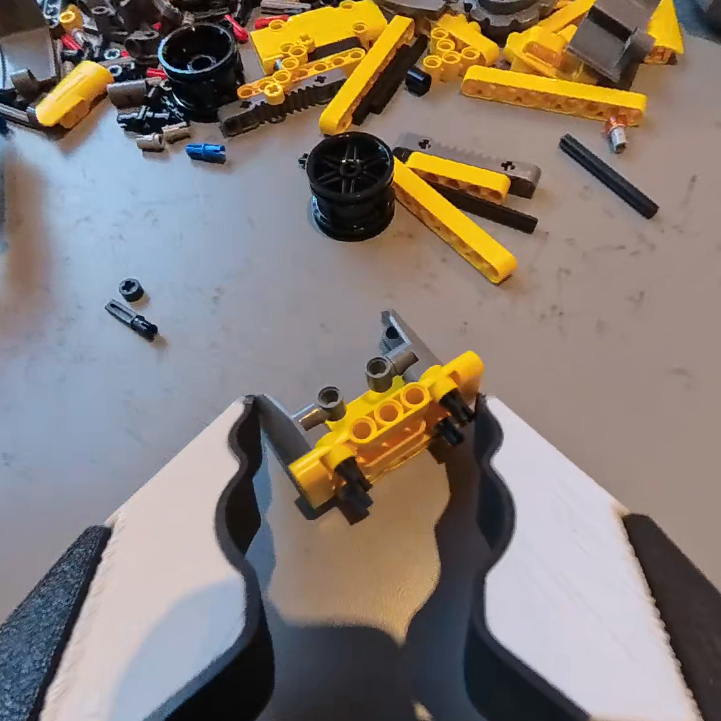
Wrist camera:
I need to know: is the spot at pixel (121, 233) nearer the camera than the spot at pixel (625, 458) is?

Nope.

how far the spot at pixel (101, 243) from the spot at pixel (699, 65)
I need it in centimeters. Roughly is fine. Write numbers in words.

Twenty-five centimetres.

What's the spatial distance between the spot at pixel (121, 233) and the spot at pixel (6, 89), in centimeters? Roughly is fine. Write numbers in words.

Nine centimetres.

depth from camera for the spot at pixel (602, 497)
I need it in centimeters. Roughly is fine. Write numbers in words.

Nine centimetres.

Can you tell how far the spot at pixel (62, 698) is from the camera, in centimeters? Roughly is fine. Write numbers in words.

Six centimetres.

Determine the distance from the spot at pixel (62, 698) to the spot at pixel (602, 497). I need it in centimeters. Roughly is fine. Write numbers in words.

Nine centimetres.

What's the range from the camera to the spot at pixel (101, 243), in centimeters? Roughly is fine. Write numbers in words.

Twenty-one centimetres.

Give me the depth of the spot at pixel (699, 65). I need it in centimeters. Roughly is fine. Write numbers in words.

Twenty-four centimetres.

